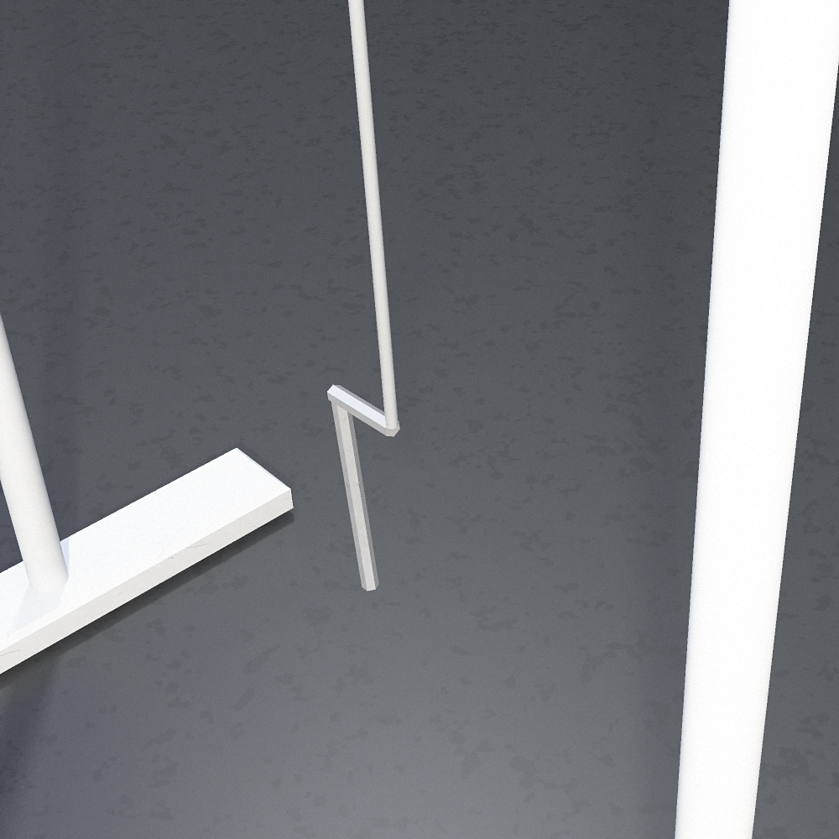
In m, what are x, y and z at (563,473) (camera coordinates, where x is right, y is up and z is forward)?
(0.048, -0.018, 0.519)

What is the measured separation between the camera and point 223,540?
495 mm

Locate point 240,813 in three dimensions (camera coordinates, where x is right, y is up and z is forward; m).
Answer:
(-0.047, -0.104, 0.414)

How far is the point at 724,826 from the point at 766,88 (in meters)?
0.12

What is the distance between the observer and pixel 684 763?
231 mm

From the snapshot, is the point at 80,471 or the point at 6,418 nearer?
the point at 6,418

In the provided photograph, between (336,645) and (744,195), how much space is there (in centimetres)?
31.1

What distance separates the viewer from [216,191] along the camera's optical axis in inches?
27.10

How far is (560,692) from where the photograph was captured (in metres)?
0.44

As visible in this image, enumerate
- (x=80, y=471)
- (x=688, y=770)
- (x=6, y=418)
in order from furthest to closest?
(x=80, y=471)
(x=6, y=418)
(x=688, y=770)

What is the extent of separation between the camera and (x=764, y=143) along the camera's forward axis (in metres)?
0.17

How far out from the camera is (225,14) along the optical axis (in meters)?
0.85

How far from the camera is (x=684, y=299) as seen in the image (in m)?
0.60

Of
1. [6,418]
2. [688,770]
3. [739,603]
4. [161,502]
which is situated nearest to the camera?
[739,603]

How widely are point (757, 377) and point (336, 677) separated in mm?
286

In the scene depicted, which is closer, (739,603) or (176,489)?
(739,603)

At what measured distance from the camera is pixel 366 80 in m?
0.23

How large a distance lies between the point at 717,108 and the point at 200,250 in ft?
0.83

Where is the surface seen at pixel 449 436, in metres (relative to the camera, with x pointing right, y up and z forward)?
(0.010, -0.006, 0.538)

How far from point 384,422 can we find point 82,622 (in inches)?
9.17

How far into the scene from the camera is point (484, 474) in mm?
521

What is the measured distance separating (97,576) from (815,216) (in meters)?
0.34
